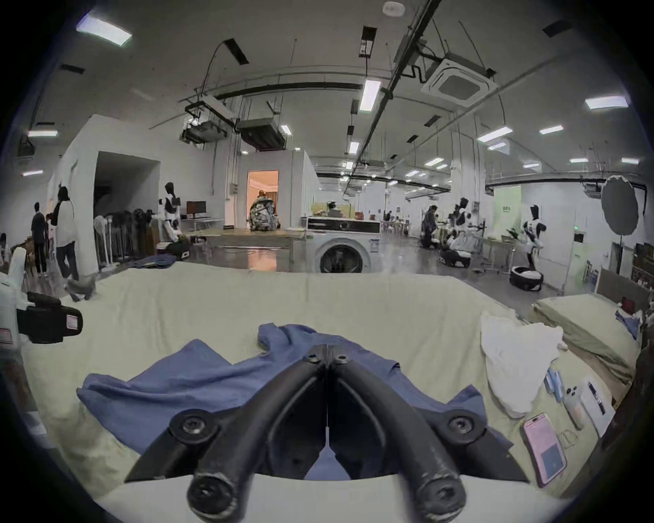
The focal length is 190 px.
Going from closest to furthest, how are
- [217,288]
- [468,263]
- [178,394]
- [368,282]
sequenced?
[178,394] < [217,288] < [368,282] < [468,263]

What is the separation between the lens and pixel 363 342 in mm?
447

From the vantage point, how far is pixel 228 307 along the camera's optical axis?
573 mm

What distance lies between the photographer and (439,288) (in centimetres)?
81.4

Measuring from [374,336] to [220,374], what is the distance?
1.232 feet

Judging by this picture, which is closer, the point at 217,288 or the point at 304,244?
the point at 217,288

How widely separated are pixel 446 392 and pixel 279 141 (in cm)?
671.7

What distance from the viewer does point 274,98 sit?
16.370ft

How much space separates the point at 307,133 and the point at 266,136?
3176 mm

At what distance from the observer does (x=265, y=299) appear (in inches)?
26.00

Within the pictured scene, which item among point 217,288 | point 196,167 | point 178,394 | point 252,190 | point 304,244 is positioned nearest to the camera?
point 178,394

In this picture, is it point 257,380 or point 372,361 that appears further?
point 372,361

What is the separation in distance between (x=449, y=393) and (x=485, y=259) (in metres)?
5.993

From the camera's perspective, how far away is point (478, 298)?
27.11 inches

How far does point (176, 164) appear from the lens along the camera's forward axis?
3.859 m

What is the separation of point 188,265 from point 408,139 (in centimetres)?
932.1

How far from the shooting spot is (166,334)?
0.375 meters

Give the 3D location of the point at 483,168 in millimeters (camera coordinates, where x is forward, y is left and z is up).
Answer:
(4711, -5414, 3218)

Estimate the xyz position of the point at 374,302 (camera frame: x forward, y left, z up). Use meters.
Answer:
(0.667, -0.170, -0.147)

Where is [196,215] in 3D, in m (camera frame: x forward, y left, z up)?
(4.690, 3.769, 1.349)

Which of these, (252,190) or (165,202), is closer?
(165,202)

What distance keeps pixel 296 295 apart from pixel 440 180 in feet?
28.437

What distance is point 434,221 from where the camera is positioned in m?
6.023
